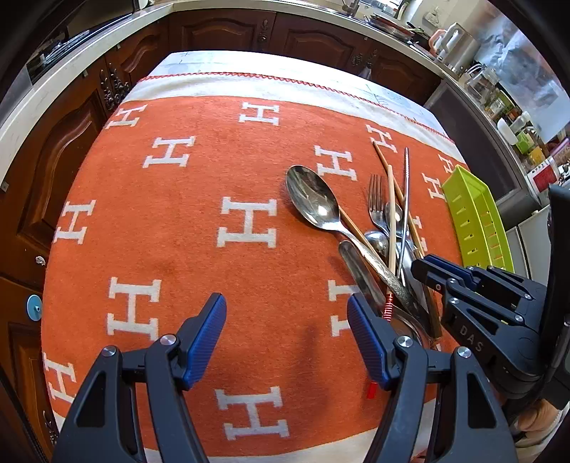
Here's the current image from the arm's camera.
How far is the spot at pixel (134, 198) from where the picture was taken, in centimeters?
15.8 centimeters
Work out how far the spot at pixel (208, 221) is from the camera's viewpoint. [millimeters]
167 millimeters
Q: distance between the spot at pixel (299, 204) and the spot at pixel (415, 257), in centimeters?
12.5 centimeters
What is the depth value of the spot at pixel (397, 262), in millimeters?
181 millimeters
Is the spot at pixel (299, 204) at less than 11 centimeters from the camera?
no
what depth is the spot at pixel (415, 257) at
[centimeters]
18.8 centimeters
